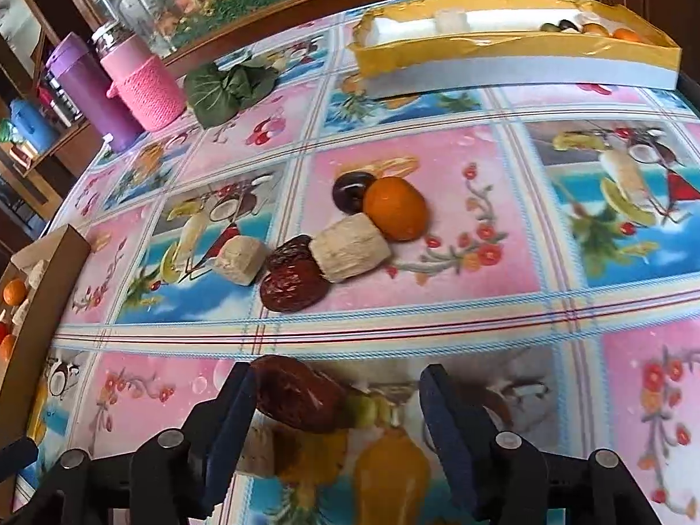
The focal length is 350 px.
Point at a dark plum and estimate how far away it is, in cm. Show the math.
Position in the image: (351, 191)
Edge pixels: (341, 211), (359, 170)
Size in the image = √((359 - 341)² + (211 - 170)²) = 45 px
Actual size ≈ 2.5 cm
Depth = focal length · actual size / size in the image = 350 · 2.5 / 45 = 19.4 cm
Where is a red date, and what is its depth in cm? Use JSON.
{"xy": [299, 401], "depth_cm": 12.3}
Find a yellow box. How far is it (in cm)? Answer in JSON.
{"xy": [515, 47], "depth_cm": 19.1}
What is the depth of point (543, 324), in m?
0.127
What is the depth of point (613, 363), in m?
0.105
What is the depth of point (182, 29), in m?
1.044
